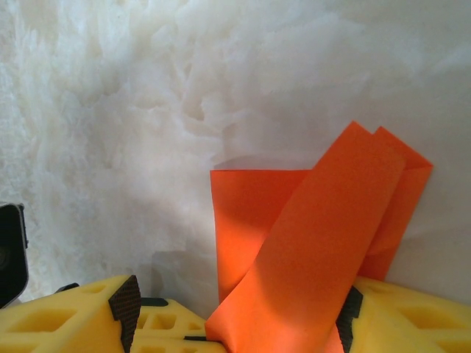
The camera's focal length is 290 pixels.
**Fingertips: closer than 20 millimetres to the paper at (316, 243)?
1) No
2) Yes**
1

